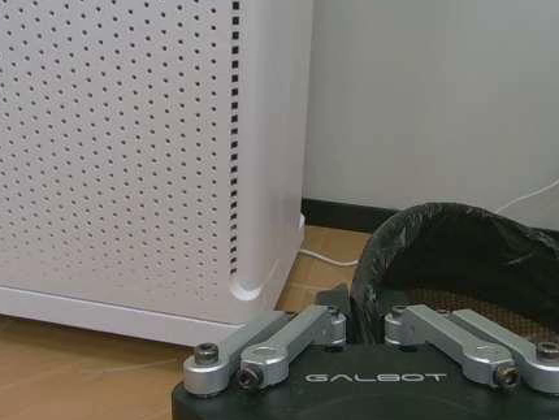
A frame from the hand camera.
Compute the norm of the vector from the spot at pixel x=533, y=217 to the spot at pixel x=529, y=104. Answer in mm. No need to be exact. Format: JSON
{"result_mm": 229}
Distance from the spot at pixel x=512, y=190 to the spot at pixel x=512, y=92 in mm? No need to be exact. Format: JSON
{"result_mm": 194}
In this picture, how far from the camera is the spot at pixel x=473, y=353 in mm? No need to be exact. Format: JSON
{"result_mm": 148}
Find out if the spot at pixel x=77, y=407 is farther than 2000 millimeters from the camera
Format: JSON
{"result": false}
